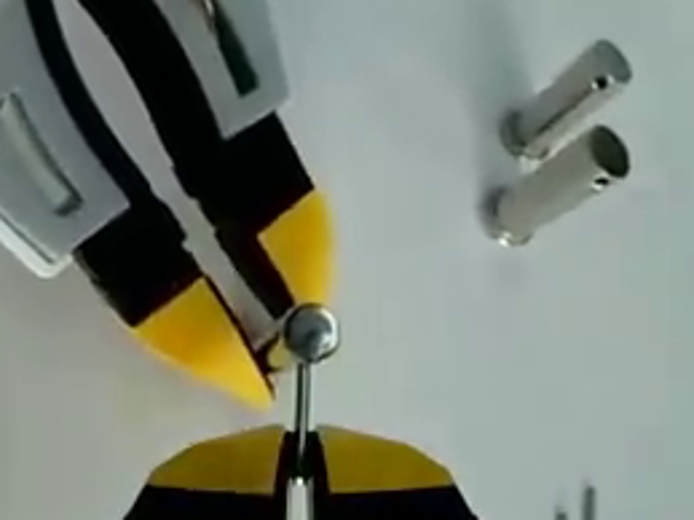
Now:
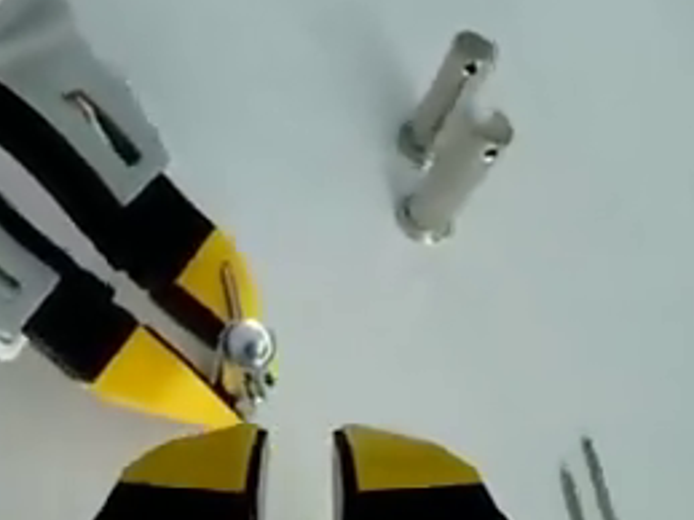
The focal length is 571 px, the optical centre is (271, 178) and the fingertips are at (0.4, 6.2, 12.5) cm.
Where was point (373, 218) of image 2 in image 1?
[458, 204]
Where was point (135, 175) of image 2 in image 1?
[246, 107]
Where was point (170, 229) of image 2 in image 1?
[266, 177]
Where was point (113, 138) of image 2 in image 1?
[232, 57]
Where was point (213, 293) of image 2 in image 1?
[290, 261]
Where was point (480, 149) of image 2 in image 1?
[593, 174]
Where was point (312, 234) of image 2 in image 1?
[396, 205]
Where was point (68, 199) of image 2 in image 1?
[163, 116]
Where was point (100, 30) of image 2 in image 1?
out of view
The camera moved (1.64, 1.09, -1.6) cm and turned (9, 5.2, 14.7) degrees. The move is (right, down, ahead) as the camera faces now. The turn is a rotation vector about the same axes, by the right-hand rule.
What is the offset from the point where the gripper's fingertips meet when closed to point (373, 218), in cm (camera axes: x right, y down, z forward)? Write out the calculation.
Match in image 1: (458, 204)
Lens distortion: too large to triangulate
Depth by eye ≈ 23.4 cm
Right of the camera = (x - centre x) * depth / focal length = (373 - 271) * 23.4 / 571 = 4.2 cm
Down from the camera = (y - centre y) * depth / focal length = (218 - 178) * 23.4 / 571 = 1.6 cm
Offset = (right, down, depth) - fingertips = (4.2, 1.6, 23.4) - (0.4, 6.2, 12.5) = (3.8, -4.6, 10.9) cm
Between the fingers? no
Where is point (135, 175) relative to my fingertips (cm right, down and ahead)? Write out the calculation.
Match in image 1: (246, 107)
Lens distortion: small
Corrected for the turn = (246, 107) rotated by (-9, -5.2, -14.7) degrees = (189, 211)
Parallax in x = 189 - 135 = 54 px
Pixels from centre = 189 - 271 = -82 px
Depth = (focal length * move right - pixels from centre * move ahead) / parallax = (571 * 1.64 - (-82) * (-1.6)) / 54 = (936.44 - 131.2) / 54 = 805.24 / 54 = 14.9 cm
Right of the camera = (x - centre x) * depth / focal length = (135 - 271) * 14.9 / 571 = -3.5 cm
Down from the camera = (y - centre y) * depth / focal length = (175 - 178) * 14.9 / 571 = -0.1 cm
Offset = (right, down, depth) - fingertips = (-3.5, -0.1, 14.9) - (0.4, 6.2, 12.5) = (-3.9, -6.3, 2.4) cm
Between the fingers? no
